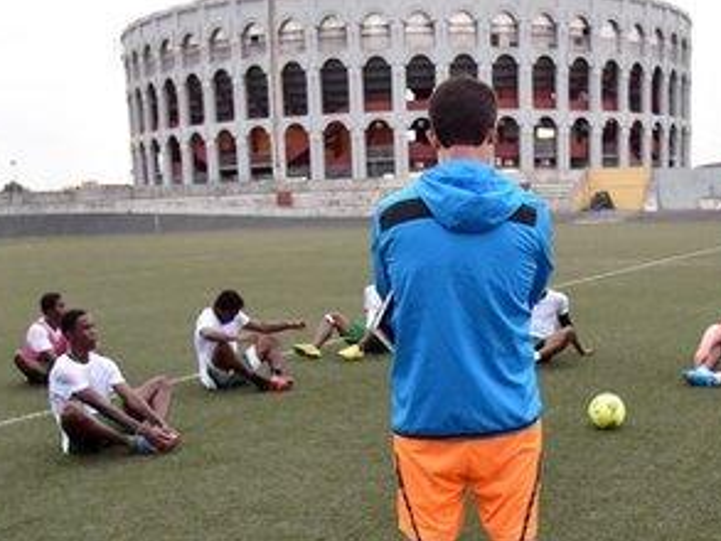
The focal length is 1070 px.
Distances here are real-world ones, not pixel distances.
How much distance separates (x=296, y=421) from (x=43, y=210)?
54.1 metres

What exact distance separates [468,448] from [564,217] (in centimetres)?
5017

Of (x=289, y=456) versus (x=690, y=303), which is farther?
(x=690, y=303)

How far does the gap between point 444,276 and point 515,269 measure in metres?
0.27

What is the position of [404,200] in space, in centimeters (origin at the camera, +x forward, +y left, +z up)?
(366, -15, 24)

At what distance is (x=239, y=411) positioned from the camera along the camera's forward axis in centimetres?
1010

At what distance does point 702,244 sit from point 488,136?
28.9 meters

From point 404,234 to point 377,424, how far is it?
5.81 metres

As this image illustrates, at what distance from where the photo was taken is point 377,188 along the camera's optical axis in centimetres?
5752

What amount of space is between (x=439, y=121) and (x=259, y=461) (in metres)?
5.07

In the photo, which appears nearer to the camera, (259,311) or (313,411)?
(313,411)

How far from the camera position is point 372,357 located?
12.6 m

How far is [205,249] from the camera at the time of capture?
125ft

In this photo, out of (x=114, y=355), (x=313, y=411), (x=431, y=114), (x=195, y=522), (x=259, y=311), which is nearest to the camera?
(x=431, y=114)

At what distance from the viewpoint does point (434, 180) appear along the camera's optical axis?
11.9 ft

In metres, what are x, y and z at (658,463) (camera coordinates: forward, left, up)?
(7.52, -2.15, -1.39)

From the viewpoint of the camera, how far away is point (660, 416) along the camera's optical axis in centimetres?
900

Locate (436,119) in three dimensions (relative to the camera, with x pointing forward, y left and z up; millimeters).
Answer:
(3703, -267, 527)

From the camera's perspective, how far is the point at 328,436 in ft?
29.3

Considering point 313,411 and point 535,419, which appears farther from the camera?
point 313,411

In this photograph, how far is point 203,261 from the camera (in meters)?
31.5

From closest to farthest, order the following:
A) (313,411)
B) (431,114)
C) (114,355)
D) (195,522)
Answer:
1. (431,114)
2. (195,522)
3. (313,411)
4. (114,355)

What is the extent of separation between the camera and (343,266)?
1074 inches
